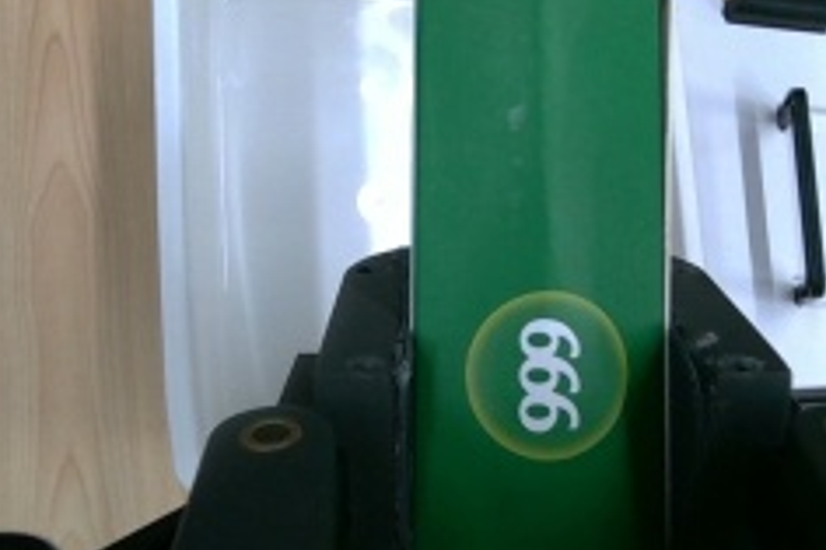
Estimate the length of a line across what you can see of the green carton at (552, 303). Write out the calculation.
Actual size: about 2.8 cm
Endpoints: (413, 301), (665, 305)
Size in the image = sqrt((665 - 413)^2 + (305 - 301)^2) = 252 px
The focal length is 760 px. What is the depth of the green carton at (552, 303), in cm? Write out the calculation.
Distance from the camera = focal length * actual size / size in the image = 760 * 2.8 / 252 = 8.4 cm
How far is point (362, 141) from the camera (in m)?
0.369
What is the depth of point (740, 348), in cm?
7.9
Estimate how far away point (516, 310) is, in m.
0.083
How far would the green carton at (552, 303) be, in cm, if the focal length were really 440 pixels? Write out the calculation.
Distance from the camera = focal length * actual size / size in the image = 440 * 2.8 / 252 = 4.9 cm
